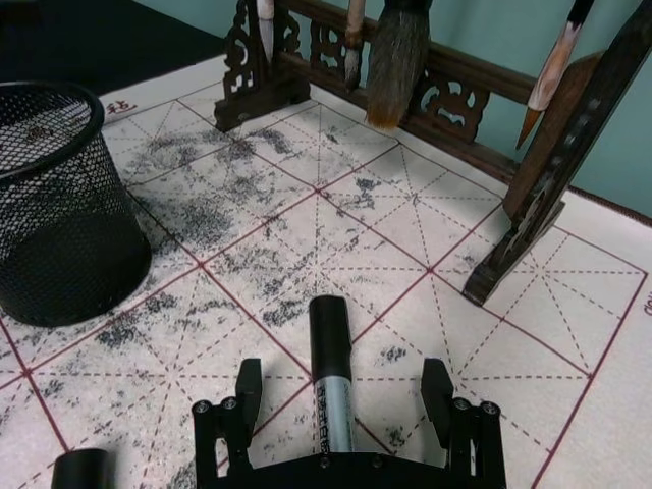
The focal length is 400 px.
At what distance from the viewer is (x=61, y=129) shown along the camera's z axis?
21.3cm

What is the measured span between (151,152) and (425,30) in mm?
228

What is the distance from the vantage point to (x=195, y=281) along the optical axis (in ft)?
0.775

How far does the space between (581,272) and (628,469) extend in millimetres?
116

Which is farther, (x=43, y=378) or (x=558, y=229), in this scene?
(x=558, y=229)

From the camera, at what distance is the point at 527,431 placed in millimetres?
183

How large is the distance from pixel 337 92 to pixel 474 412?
23.5 centimetres

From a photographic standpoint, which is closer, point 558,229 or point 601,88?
point 601,88

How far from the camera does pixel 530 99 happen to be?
19.2 cm

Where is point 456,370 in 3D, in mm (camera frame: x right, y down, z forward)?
(68, 64, 203)

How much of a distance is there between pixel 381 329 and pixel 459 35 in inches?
9.83

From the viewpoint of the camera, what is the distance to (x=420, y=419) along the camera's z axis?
0.610 ft

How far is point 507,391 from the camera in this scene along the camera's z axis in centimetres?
19.6

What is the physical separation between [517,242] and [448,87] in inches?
3.89

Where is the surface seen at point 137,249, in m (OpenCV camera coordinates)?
(-0.107, 0.002, 0.229)

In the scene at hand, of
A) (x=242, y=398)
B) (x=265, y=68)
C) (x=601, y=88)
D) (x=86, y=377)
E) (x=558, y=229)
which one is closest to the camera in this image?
(x=242, y=398)

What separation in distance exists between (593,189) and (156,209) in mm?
324

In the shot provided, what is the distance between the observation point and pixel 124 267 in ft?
0.722

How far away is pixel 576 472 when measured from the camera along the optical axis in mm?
172

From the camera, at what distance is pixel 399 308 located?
22.9 centimetres

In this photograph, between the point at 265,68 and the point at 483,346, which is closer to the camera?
the point at 483,346

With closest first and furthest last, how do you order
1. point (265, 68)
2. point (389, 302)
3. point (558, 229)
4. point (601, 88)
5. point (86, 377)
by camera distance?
point (601, 88)
point (86, 377)
point (389, 302)
point (558, 229)
point (265, 68)

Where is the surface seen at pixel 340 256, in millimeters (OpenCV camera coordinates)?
(11, 7, 254)
